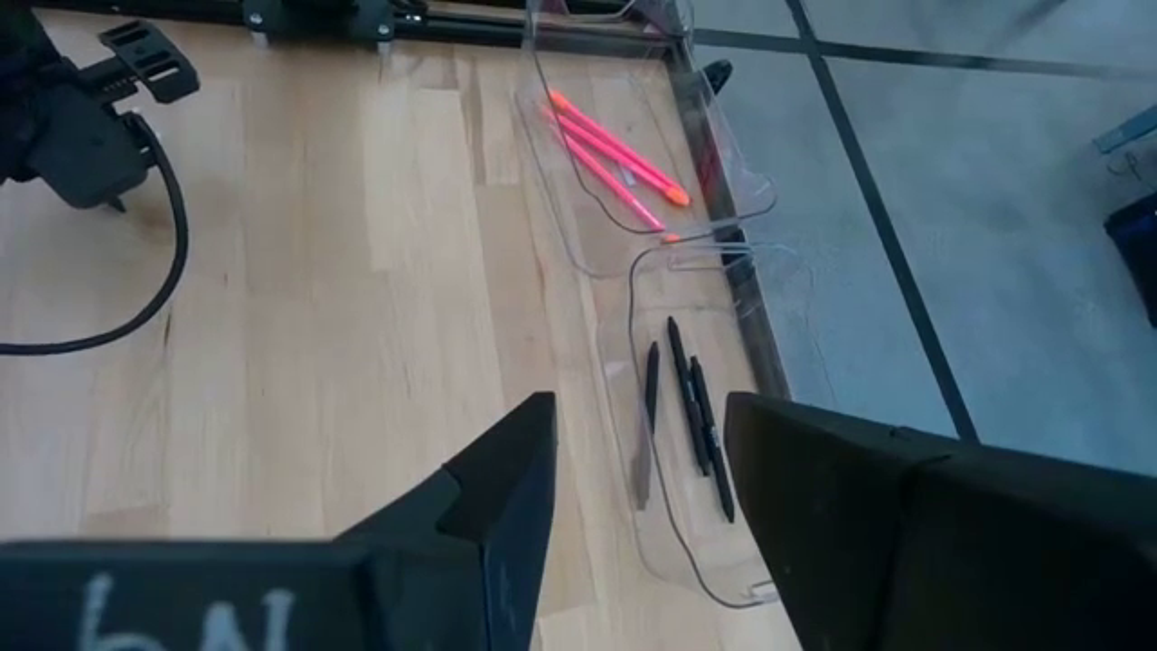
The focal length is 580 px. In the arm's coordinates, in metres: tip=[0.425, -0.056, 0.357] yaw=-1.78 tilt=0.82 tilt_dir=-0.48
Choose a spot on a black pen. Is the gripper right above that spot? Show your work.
Black pen: at (696, 369)
Spot straight below the gripper: (456, 544)
Error right in the picture ≈ 0.204 m
Error up in the picture ≈ 0.157 m
Picture right, in the arm's axes = (cos(yaw), sin(yaw)) = (cos(-1.78), sin(-1.78)) = (-0.208, -0.978)
Picture up, in the arm's axes = (-sin(yaw), cos(yaw)) = (0.978, -0.208)
Move = error right * picture right + error up * picture up = 0.204 * (-0.208, -0.978) + 0.157 * (0.978, -0.208) = (0.111, -0.232) m
Target = tip + move = (0.425, -0.056) + (0.111, -0.232) = (0.536, -0.288) m
Distance to move = sqrt(0.111^2 + (-0.232)^2) = 0.257 m
Lined up (within 0.02 m)? 0.257 >= 0.02, so no
